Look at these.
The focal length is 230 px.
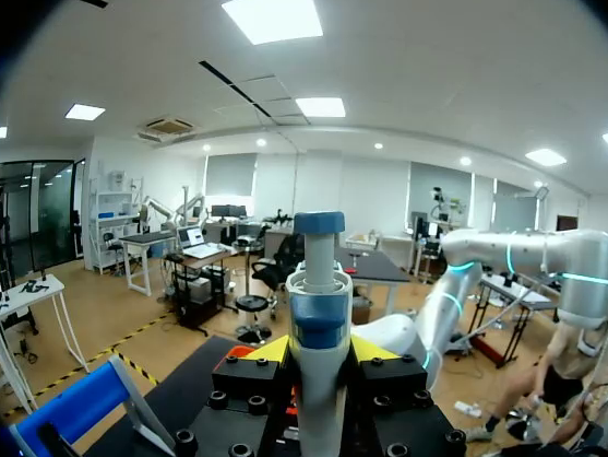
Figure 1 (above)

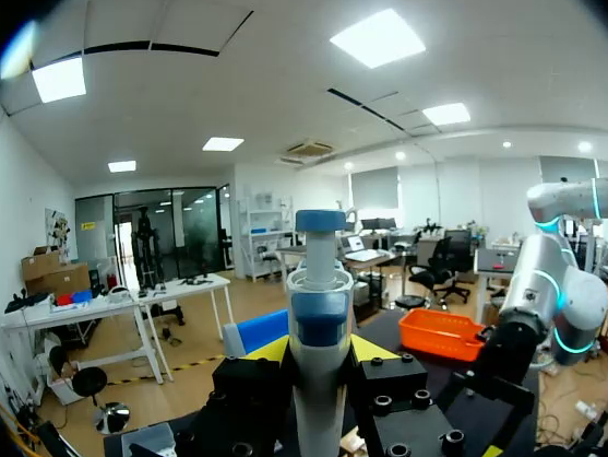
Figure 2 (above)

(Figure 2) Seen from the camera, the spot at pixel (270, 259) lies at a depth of 4.60 meters.
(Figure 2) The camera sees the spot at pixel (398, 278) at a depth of 3.96 meters.
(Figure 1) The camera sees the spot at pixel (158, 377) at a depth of 1.22 meters.
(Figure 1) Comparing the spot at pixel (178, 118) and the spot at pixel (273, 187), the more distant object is the spot at pixel (273, 187).
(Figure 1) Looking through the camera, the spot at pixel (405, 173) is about 4.88 meters away.
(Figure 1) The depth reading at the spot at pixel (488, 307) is 2.74 meters.
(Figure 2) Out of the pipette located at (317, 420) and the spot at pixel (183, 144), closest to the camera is the pipette located at (317, 420).
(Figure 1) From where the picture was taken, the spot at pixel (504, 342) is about 1.70 meters away.
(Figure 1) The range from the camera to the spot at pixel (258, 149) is 5.27 meters.
